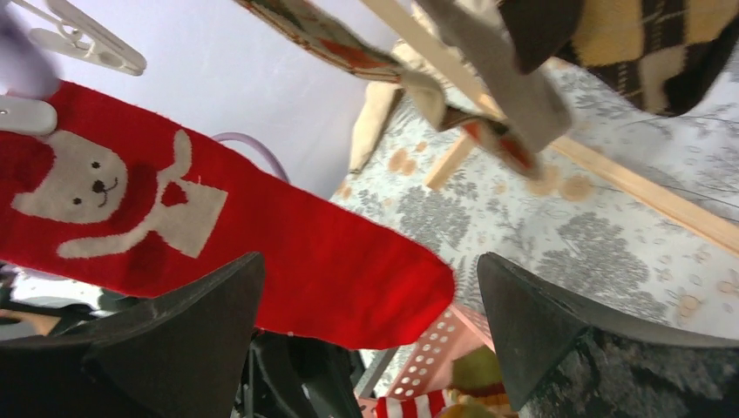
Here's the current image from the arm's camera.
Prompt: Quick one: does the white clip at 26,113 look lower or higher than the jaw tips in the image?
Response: higher

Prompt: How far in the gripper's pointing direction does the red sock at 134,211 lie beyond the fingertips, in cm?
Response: roughly 3.4 centimeters

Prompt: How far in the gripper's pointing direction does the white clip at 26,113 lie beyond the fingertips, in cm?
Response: roughly 5.5 centimeters

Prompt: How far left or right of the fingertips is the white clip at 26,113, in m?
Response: 0.150 meters to the left

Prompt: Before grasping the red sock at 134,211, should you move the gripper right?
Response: no

